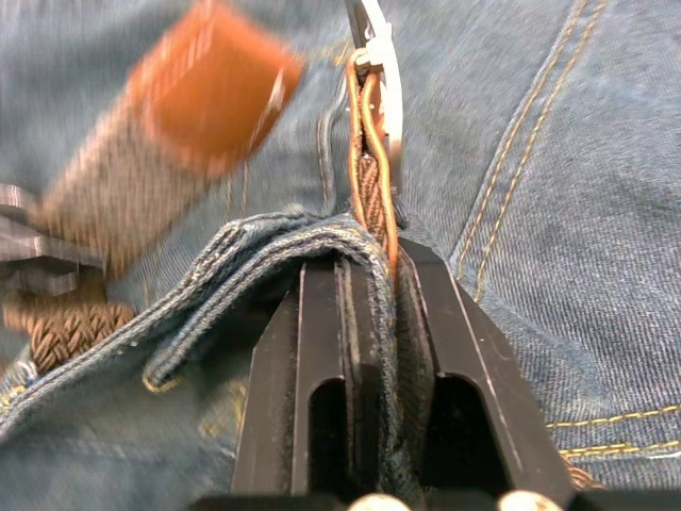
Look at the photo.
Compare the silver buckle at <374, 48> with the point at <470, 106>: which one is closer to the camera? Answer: The silver buckle at <374, 48>.
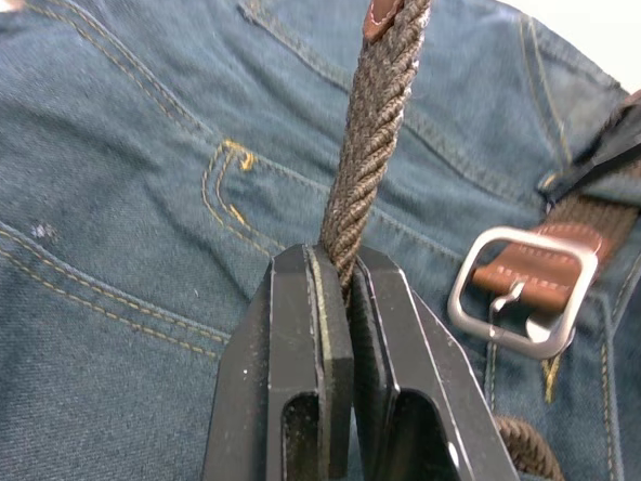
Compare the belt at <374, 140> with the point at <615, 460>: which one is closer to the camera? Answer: The belt at <374, 140>.
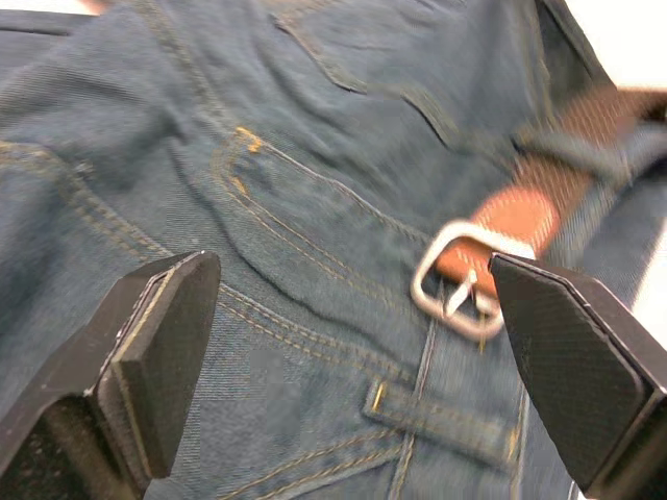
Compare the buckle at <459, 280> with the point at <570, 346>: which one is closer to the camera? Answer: The point at <570, 346>.
